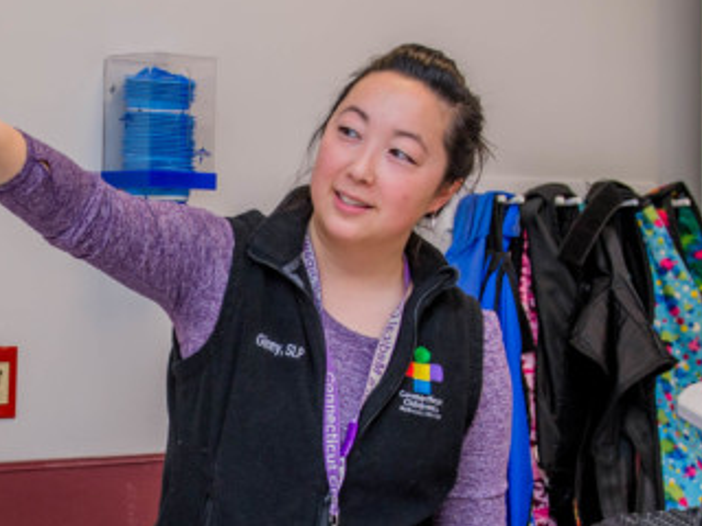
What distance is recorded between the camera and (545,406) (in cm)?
285

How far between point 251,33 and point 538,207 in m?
0.74

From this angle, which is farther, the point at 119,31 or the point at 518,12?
the point at 518,12

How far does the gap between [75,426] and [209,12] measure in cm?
85

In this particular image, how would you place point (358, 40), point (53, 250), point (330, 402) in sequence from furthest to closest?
point (358, 40), point (53, 250), point (330, 402)

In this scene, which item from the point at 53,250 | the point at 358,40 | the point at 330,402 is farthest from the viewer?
the point at 358,40

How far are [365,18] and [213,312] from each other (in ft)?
4.78

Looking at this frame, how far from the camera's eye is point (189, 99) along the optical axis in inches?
99.9

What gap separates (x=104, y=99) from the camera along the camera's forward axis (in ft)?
8.29

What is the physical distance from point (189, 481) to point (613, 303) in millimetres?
1546

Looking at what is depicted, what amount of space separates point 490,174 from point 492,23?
345 millimetres

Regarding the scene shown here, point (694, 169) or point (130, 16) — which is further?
point (694, 169)

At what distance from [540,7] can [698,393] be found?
4.61 feet

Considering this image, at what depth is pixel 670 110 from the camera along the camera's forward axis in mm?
3459

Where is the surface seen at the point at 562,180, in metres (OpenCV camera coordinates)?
(0.51, -0.19, 3.25)

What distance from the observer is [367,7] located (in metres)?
2.92

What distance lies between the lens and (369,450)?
5.22 ft

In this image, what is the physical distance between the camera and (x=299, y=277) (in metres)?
1.61

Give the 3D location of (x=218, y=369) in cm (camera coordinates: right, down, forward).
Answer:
(-16, 13, 158)

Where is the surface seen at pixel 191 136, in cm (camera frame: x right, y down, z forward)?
(-30, -24, 253)

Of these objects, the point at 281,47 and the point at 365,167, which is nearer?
the point at 365,167

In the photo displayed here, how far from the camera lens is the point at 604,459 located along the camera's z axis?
2.88 meters

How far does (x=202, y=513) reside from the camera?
5.14ft
